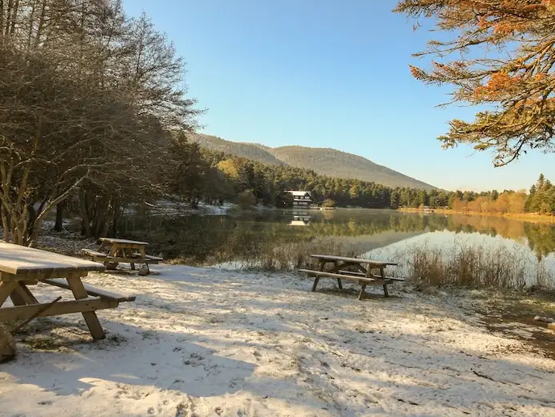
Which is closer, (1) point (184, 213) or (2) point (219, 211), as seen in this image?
(1) point (184, 213)

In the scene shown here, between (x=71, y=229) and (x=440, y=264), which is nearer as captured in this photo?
(x=440, y=264)

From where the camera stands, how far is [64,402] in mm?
2865

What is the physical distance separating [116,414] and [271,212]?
226ft

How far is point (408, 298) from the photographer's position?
8571mm

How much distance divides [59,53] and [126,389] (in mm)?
8601

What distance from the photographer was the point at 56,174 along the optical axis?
11.7 meters

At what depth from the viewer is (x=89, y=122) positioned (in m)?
9.58

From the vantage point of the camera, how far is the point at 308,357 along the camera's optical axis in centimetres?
440

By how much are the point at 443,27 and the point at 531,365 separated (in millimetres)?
5252

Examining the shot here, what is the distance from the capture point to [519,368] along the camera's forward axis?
4.71 metres

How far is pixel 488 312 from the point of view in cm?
777

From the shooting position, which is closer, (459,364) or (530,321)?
(459,364)

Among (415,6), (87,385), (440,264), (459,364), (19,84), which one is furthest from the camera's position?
(440,264)

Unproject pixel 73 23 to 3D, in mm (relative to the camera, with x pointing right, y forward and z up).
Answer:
(-6882, 13882, 6222)

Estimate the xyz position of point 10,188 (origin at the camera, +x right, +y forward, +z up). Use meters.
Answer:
(-6.34, 9.98, 0.48)

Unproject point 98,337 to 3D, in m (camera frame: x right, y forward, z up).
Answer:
(-1.72, 4.11, -1.22)

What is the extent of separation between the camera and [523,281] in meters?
10.8

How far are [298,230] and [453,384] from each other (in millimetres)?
26710

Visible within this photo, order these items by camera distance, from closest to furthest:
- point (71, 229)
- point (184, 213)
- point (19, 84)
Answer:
point (19, 84) → point (71, 229) → point (184, 213)

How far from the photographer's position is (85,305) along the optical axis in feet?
12.6

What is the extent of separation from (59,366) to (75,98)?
7385mm

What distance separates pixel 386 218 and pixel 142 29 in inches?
2092
